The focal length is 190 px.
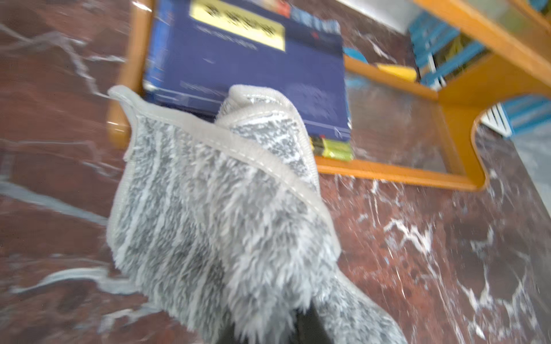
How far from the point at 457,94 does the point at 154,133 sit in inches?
18.88

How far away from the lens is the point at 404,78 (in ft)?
1.178

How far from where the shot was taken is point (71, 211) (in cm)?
14.0

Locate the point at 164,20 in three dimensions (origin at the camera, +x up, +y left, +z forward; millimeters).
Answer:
(120, 94, 164)

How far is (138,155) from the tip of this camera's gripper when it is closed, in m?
0.104

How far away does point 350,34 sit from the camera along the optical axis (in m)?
0.377

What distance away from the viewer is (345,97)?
0.728 ft

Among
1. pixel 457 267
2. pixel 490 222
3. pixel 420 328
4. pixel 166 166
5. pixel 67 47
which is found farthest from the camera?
pixel 490 222

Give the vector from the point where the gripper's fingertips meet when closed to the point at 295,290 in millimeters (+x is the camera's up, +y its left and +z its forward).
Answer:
(15, -6, -34)

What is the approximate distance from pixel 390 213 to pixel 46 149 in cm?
35.3

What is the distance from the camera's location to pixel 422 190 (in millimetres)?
302

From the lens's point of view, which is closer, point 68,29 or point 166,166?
point 166,166

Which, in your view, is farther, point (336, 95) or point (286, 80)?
point (336, 95)

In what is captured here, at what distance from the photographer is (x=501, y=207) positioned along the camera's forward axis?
0.370 meters

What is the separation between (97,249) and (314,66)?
24.8cm

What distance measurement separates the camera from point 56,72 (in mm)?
167

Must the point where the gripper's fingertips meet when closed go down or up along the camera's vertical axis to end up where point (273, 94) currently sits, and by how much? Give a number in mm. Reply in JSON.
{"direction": "up", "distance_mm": 102}

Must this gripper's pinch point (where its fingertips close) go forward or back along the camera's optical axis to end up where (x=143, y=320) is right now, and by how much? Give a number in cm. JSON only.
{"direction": "forward", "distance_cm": 3.9}

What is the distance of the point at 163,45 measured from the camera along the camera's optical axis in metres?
0.158

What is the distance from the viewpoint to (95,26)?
0.635 ft

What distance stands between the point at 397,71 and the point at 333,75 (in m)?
0.218

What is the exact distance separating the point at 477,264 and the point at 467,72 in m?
0.296

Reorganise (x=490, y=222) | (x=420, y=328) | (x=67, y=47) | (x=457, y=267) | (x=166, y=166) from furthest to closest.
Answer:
(x=490, y=222) → (x=457, y=267) → (x=420, y=328) → (x=67, y=47) → (x=166, y=166)

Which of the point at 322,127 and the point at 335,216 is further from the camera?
the point at 335,216

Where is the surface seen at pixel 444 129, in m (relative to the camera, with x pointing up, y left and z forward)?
(0.074, -0.321, 0.362)

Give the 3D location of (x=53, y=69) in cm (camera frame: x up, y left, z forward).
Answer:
(8.3, 19.2, 16.7)

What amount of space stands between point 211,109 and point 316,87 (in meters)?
0.117
